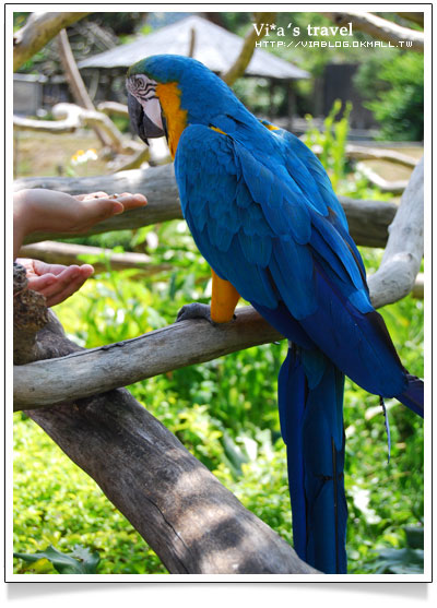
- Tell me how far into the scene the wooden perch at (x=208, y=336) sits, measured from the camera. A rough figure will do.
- ~1.4 m
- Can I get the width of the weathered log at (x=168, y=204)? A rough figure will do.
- ~0.1 m
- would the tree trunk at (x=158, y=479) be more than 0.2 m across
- nope
